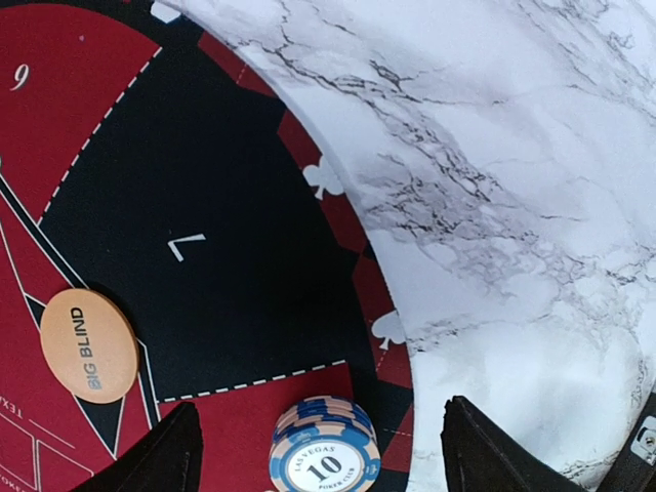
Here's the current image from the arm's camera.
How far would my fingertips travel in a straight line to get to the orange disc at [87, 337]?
9.6 centimetres.
